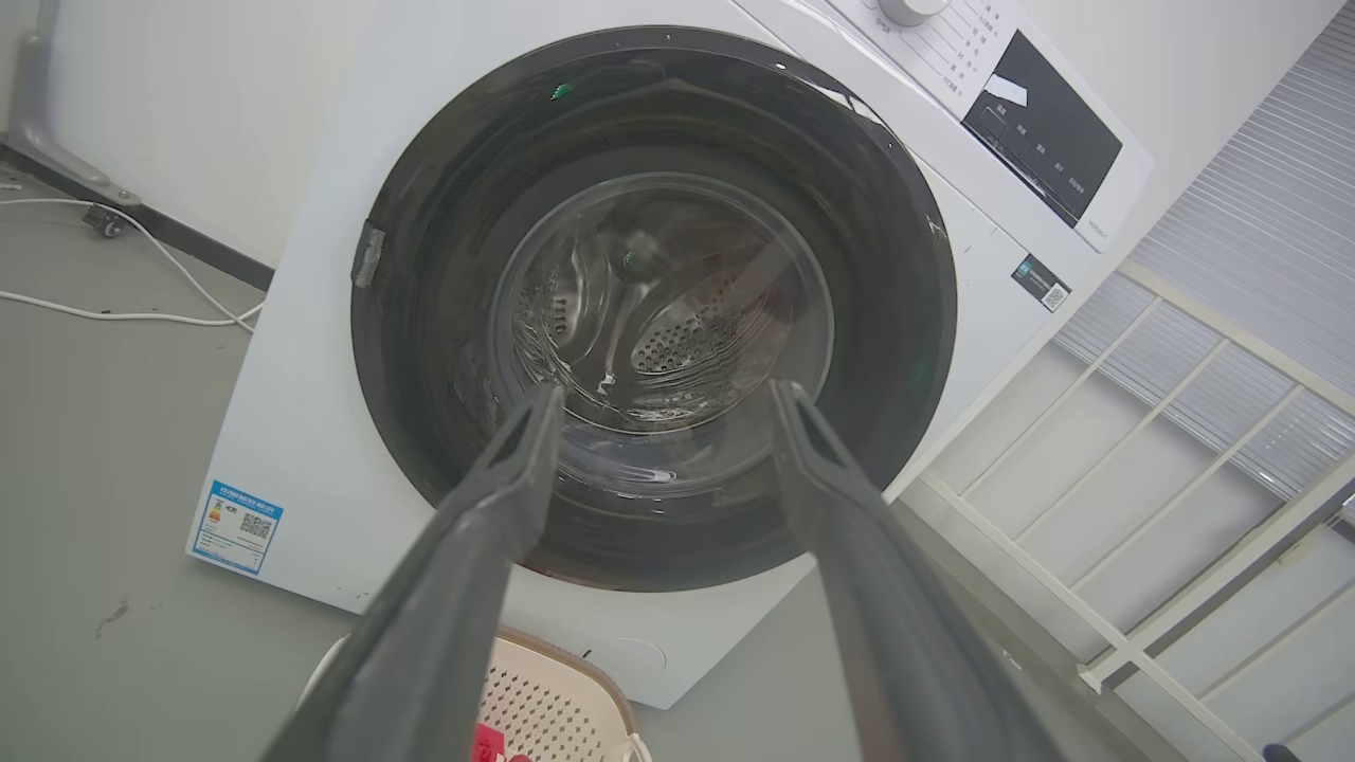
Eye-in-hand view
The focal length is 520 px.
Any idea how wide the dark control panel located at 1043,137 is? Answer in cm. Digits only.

8.6

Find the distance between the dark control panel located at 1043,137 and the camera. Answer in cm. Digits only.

42.4

